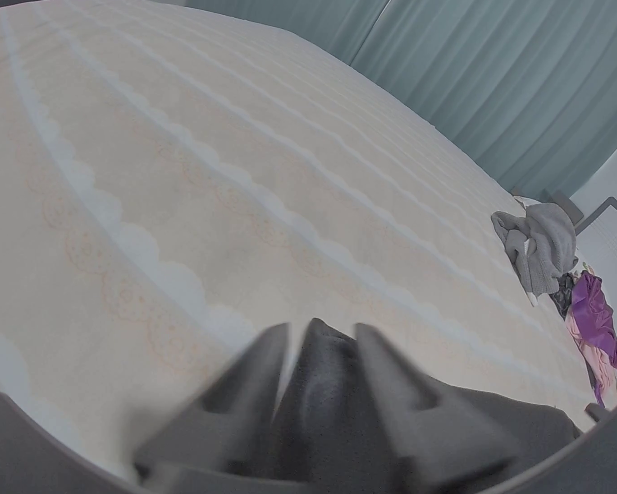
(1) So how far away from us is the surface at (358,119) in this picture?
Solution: The estimated depth of the surface at (358,119) from the camera is 346 mm.
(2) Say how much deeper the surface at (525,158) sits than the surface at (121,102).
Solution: The difference in camera distance, the surface at (525,158) minus the surface at (121,102), is 868 mm.
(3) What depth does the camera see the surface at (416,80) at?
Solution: The surface at (416,80) lies at roughly 1036 mm from the camera.
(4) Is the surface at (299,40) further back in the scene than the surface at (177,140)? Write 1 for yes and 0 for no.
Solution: 1
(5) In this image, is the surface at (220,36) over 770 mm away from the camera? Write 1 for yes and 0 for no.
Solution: 0
